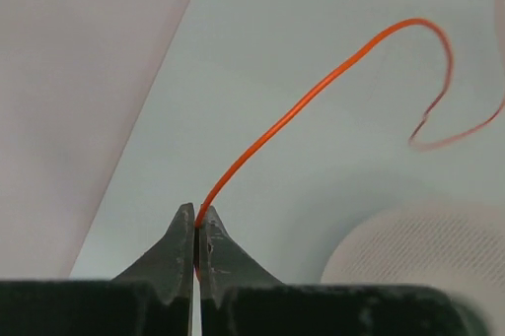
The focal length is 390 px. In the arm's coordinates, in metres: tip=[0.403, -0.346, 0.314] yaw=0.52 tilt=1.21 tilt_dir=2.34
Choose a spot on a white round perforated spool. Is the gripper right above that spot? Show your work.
White round perforated spool: at (454, 248)
Where the gripper would land: (347, 243)
Error right in the image: about 0.079 m
Error up in the image: about -0.009 m
Image right, in the arm's axes = (cos(yaw), sin(yaw)) = (cos(0.52), sin(0.52)) = (0.868, 0.497)
Image up, in the arm's axes = (-sin(yaw), cos(yaw)) = (-0.497, 0.868)
Move = error right * image right + error up * image up = 0.079 * (0.868, 0.497) + (-0.009) * (-0.497, 0.868) = (0.073, 0.031) m
Target = tip + move = (0.403, -0.346) + (0.073, 0.031) = (0.476, -0.315) m
Length of the move = sqrt(0.073^2 + 0.031^2) = 0.079 m
Lined up (within 0.02 m)? 0.079 >= 0.02, so no
